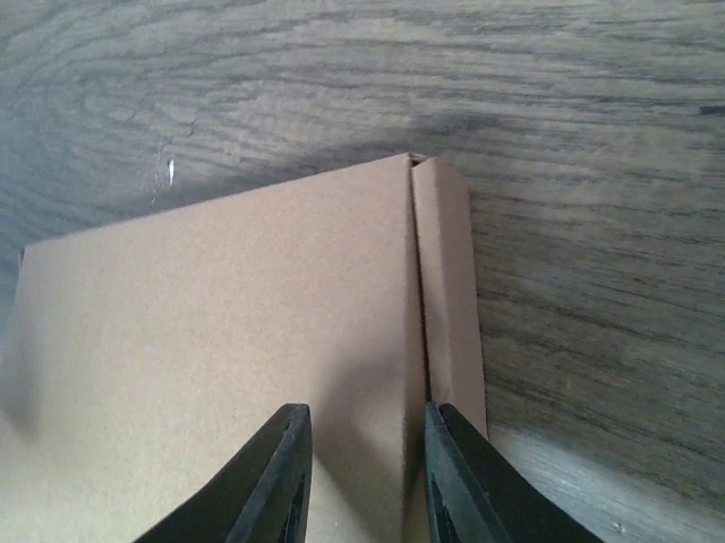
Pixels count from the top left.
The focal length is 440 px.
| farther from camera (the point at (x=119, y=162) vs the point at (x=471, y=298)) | the point at (x=119, y=162) |
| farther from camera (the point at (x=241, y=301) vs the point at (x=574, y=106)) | the point at (x=241, y=301) |
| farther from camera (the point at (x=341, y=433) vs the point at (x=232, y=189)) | the point at (x=232, y=189) |
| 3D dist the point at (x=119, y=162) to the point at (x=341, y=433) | 18.5 centimetres |
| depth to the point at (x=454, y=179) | 11.8 centimetres |
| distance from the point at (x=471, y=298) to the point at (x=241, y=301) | 6.8 centimetres |
